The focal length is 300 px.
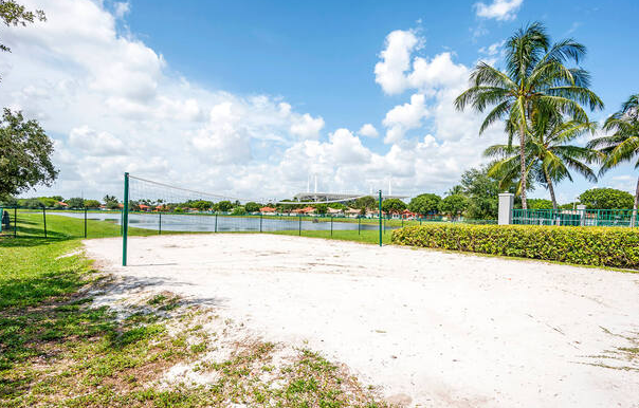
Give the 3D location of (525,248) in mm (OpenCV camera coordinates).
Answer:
(7631, 1682, 10983)

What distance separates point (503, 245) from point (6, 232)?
1033 inches

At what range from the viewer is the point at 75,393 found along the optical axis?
278cm

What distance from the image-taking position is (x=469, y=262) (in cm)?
986

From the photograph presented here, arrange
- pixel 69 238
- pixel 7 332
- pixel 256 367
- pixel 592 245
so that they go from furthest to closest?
pixel 69 238 > pixel 592 245 > pixel 7 332 > pixel 256 367

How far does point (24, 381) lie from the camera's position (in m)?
2.96

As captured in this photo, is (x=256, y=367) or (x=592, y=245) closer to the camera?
(x=256, y=367)

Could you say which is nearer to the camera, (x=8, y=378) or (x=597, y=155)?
(x=8, y=378)

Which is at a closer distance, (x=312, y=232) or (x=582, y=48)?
(x=582, y=48)

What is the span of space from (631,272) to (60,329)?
1305cm

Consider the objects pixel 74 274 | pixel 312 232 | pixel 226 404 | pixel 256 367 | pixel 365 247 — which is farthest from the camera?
pixel 312 232

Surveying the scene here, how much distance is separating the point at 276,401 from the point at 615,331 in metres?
4.85

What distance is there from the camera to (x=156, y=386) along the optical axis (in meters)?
2.91

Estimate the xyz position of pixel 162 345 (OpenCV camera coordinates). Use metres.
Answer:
(-1.94, 1.76, 3.72)

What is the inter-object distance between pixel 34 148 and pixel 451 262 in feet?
72.6

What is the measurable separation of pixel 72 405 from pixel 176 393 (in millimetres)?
827

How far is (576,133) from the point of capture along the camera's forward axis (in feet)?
55.8

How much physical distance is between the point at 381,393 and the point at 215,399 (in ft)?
4.99

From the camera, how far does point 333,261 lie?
9.95m

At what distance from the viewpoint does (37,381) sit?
298cm

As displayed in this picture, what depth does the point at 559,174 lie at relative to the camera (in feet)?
58.6

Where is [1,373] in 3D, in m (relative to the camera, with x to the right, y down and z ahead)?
(-3.22, 1.73, 3.06)

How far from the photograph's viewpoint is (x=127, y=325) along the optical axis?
14.2ft
